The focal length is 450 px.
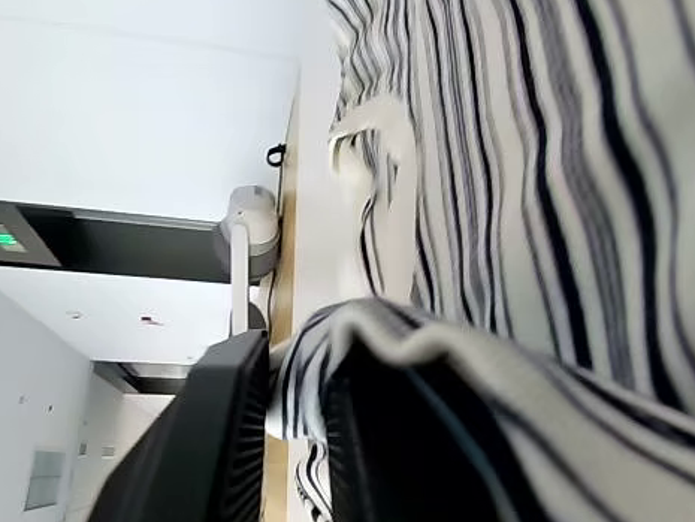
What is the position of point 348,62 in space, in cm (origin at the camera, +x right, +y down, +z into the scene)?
(0.0, -10.0, 24.8)

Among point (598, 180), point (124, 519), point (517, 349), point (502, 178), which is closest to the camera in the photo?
point (124, 519)

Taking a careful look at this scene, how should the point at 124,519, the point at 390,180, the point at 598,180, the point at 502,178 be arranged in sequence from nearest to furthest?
the point at 124,519 < the point at 598,180 < the point at 502,178 < the point at 390,180

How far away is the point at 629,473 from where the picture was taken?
61 mm

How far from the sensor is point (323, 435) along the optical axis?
9.1 centimetres

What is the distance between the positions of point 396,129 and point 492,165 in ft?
0.210

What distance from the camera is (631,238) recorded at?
0.092 m

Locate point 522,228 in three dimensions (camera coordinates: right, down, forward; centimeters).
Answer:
(4.1, -0.7, 11.4)

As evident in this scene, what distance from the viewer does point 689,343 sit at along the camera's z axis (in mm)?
78

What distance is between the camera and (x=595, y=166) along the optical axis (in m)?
0.102

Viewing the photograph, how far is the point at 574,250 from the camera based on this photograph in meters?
0.101

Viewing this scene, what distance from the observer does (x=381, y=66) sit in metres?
0.211

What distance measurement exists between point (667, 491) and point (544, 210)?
2.59 inches

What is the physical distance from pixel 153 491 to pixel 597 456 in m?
0.060

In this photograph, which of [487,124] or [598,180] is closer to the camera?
[598,180]

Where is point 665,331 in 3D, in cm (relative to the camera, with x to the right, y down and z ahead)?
(5.4, 1.2, 8.2)

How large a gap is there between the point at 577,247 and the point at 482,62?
0.069 metres

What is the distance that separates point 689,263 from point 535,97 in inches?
2.26

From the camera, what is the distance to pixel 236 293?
672 mm

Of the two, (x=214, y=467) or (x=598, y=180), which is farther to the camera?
(x=598, y=180)

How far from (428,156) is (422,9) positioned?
6.0 centimetres

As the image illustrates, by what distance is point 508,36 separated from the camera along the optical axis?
0.441 ft

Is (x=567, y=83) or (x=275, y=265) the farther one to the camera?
(x=275, y=265)
